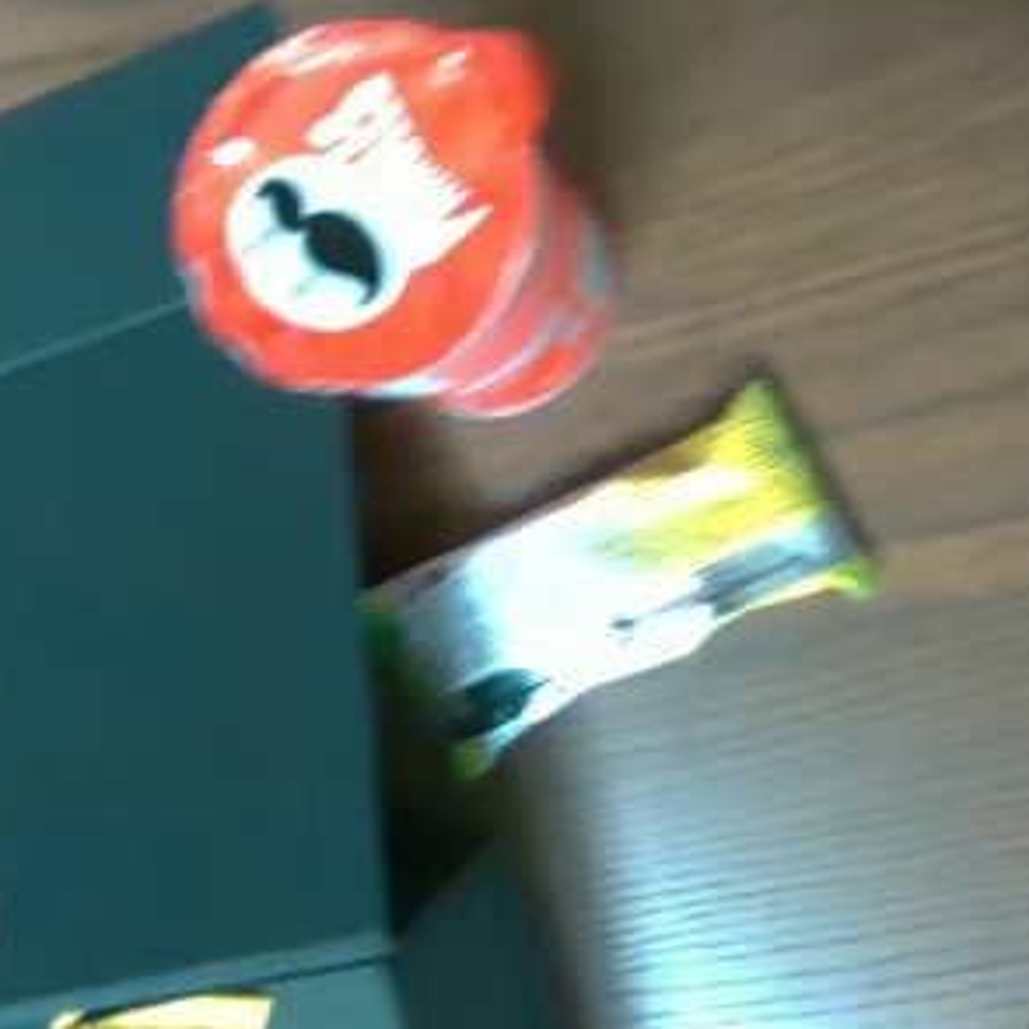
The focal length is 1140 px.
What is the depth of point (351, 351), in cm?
21.3
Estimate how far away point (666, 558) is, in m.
0.27
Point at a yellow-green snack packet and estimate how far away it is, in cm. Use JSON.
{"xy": [586, 596], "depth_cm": 27.7}
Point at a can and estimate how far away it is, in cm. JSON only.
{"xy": [386, 236], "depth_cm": 21.4}
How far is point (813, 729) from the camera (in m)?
0.28
